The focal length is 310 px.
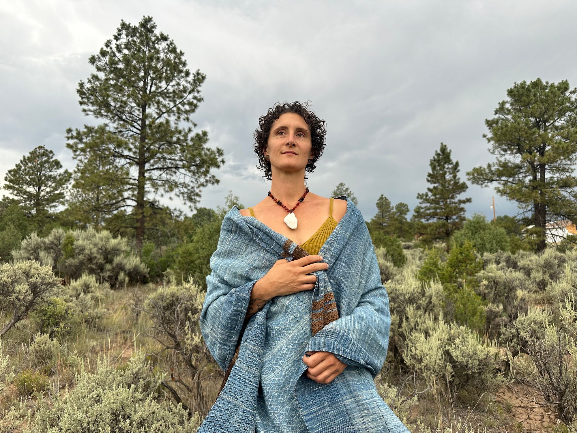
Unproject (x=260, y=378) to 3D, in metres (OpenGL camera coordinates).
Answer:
(-0.13, -0.79, -1.52)

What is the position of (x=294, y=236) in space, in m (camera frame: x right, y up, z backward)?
(0.03, -0.12, -1.82)

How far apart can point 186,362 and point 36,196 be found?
3206 centimetres

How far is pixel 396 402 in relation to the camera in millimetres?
2490

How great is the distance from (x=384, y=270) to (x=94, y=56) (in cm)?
1565

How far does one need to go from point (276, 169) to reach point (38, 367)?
3461 millimetres

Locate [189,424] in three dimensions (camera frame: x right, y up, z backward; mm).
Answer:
(-706, -1476, -2221)

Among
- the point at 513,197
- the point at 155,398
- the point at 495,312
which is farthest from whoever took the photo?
the point at 513,197

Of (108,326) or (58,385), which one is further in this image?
(108,326)

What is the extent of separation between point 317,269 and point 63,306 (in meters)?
4.39

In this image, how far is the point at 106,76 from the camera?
14211mm

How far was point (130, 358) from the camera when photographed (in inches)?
105

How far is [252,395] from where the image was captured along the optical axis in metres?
1.46

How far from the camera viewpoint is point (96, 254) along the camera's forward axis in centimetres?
815

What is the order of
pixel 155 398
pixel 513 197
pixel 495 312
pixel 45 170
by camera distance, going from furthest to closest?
1. pixel 45 170
2. pixel 513 197
3. pixel 495 312
4. pixel 155 398

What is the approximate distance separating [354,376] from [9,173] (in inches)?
1395

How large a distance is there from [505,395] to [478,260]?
4029 millimetres

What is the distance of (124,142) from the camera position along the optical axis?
13.1 m

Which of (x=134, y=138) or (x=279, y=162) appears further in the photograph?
(x=134, y=138)

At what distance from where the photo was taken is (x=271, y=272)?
1.59 meters

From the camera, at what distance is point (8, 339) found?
3.95m

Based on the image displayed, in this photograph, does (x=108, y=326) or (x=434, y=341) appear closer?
(x=434, y=341)

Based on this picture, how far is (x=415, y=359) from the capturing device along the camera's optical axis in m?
3.46
